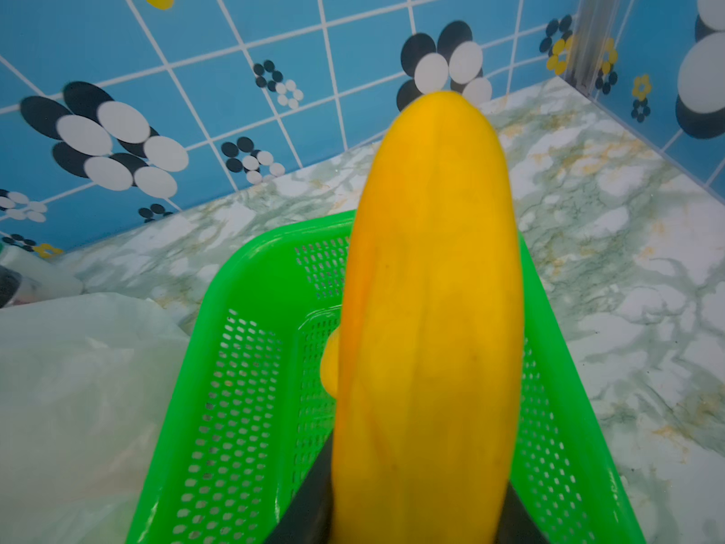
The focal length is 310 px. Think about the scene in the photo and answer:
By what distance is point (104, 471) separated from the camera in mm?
239

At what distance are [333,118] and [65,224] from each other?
0.473m

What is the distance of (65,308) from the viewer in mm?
300

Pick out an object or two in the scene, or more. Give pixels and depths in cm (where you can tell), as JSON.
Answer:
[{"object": "yellow fruit", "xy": [430, 307], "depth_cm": 6.1}, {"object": "bag", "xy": [34, 376]}, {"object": "basket", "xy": [270, 235], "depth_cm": 29.4}]

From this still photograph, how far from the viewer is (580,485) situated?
14.4cm

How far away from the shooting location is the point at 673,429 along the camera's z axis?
19.9 cm

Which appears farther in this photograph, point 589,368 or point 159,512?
point 589,368

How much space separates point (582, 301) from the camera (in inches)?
10.46

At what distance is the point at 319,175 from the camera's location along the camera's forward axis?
1.588ft

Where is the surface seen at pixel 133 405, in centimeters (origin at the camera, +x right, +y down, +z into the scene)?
(-17.3, 9.5, 26.0)

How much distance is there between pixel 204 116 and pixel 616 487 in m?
0.571

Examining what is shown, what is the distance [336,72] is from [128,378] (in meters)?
0.417

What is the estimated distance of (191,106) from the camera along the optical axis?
45.4 centimetres

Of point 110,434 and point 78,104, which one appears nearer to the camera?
point 110,434

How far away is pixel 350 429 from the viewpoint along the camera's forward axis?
6.3 cm

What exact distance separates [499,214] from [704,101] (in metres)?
0.476

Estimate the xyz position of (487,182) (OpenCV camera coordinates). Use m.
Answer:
(0.030, -0.020, 0.070)

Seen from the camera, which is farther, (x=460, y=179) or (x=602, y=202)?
(x=602, y=202)
